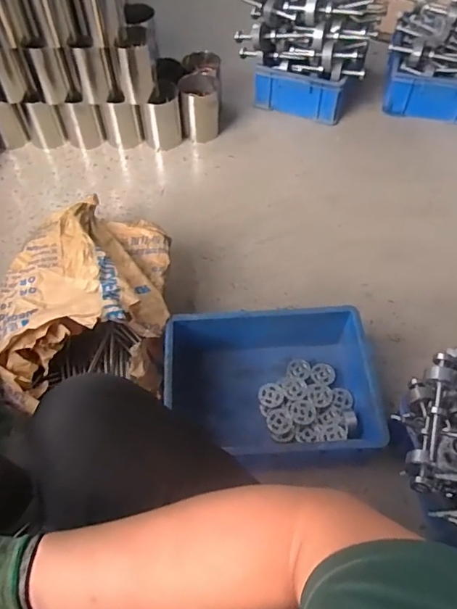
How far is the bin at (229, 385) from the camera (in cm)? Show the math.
Edge pixels: (163, 387), (379, 387)
Physical span ≈ 44.0 cm
Span in the image = 379 - 163 = 216 px
Focal length ≈ 480 px
Distance = focal length × physical span / span in the image = 480 × 44.0 / 216 = 97.8 cm
